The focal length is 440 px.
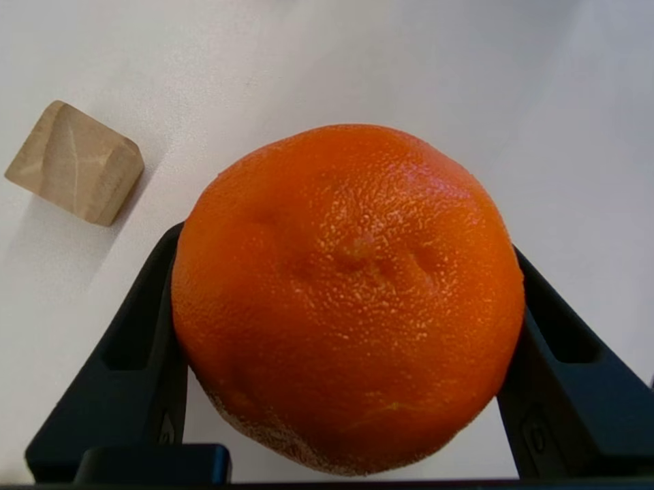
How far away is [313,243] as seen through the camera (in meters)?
0.068

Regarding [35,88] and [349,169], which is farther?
[35,88]

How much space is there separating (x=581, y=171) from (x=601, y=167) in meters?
0.012

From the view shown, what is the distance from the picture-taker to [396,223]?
0.070 m

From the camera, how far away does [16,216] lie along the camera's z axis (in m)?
0.128

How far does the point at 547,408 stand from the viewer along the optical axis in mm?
76

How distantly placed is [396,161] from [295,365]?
3.8 cm

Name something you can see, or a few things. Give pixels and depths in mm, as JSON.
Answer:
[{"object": "orange", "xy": [346, 300], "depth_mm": 67}, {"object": "wooden block", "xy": [75, 163], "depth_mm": 111}]

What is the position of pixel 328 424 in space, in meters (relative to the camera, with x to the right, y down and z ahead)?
(0.000, 0.028, 0.068)

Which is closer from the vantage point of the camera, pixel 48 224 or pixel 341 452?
pixel 341 452

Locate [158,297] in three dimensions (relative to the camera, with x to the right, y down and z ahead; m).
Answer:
(-0.035, 0.011, 0.090)

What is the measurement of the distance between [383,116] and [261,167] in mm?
102

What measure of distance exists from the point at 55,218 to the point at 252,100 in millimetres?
75

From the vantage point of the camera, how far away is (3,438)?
126mm

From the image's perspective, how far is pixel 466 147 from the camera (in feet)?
0.591

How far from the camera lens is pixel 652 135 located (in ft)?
0.701

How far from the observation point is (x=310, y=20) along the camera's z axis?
16.0 centimetres

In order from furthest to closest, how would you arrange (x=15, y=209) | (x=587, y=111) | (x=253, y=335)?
(x=587, y=111), (x=15, y=209), (x=253, y=335)
